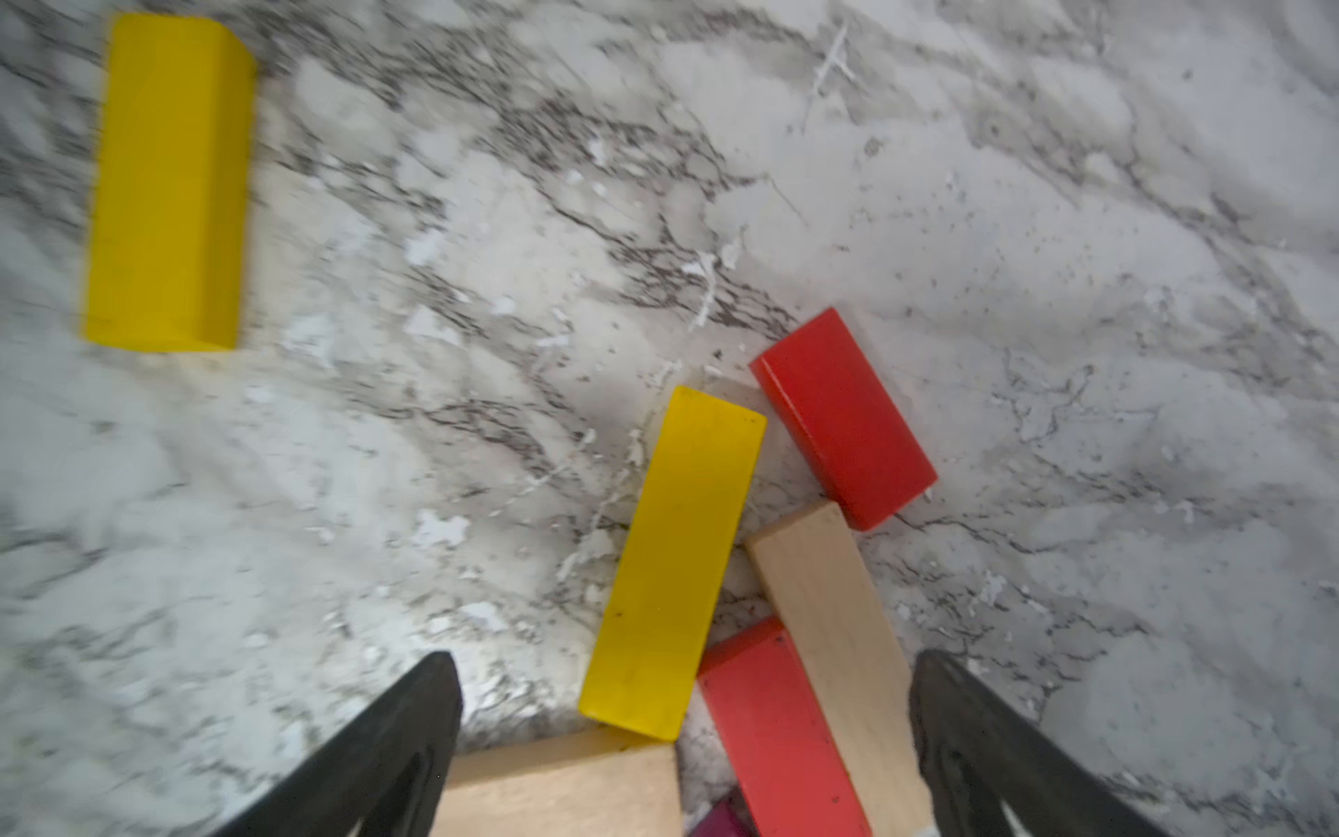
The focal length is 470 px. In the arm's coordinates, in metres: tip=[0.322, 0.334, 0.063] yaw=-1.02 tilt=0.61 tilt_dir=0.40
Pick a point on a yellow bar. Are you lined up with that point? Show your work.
Yellow bar: pixel (672, 561)
Where the gripper would land if lowered vertically: (660, 625)
Error right in the image ≈ 0.003 m
Error up in the image ≈ 0.017 m
Image right, in the arm's axes = (cos(yaw), sin(yaw)) = (cos(-1.02), sin(-1.02)) = (0.523, -0.852)
Image up, in the arm's axes = (-sin(yaw), cos(yaw)) = (0.852, 0.523)
Move = error right × image right + error up × image up = 0.003 × (0.523, -0.852) + 0.017 × (0.852, 0.523) = (0.016, 0.006) m
New position = tip + move = (0.322, 0.334) + (0.016, 0.006) = (0.338, 0.340) m
Length of the move = √(0.016² + 0.006²) = 0.017 m
Lined up (within 0.02 m)? 0.017 < 0.02, so yes
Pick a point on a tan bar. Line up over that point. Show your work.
Tan bar: pixel (832, 638)
Where the gripper would land if lowered vertically: (660, 625)
Error right in the image ≈ 0.051 m
Error up in the image ≈ -0.004 m
Image right, in the arm's axes = (cos(yaw), sin(yaw)) = (cos(-1.02), sin(-1.02)) = (0.523, -0.852)
Image up, in the arm's axes = (-sin(yaw), cos(yaw)) = (0.852, 0.523)
Move = error right × image right + error up × image up = 0.051 × (0.523, -0.852) + (-0.004) × (0.852, 0.523) = (0.023, -0.046) m
New position = tip + move = (0.322, 0.334) + (0.023, -0.046) = (0.345, 0.288) m
Length of the move = √(0.023² + (-0.046)²) = 0.051 m
Lined up before moving (within 0.02 m)? 0.051 ≥ 0.02, so no
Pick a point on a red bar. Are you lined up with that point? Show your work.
Red bar: pixel (777, 733)
Where the gripper would land if lowered vertically: (660, 625)
Error right in the image ≈ 0.034 m
Error up in the image ≈ -0.029 m
Image right, in the arm's axes = (cos(yaw), sin(yaw)) = (cos(-1.02), sin(-1.02)) = (0.523, -0.852)
Image up, in the arm's axes = (-sin(yaw), cos(yaw)) = (0.852, 0.523)
Move = error right × image right + error up × image up = 0.034 × (0.523, -0.852) + (-0.029) × (0.852, 0.523) = (-0.007, -0.044) m
New position = tip + move = (0.322, 0.334) + (-0.007, -0.044) = (0.315, 0.290) m
Length of the move = √((-0.007)² + (-0.044)²) = 0.045 m
Lined up (within 0.02 m)? 0.045 ≥ 0.02, so no
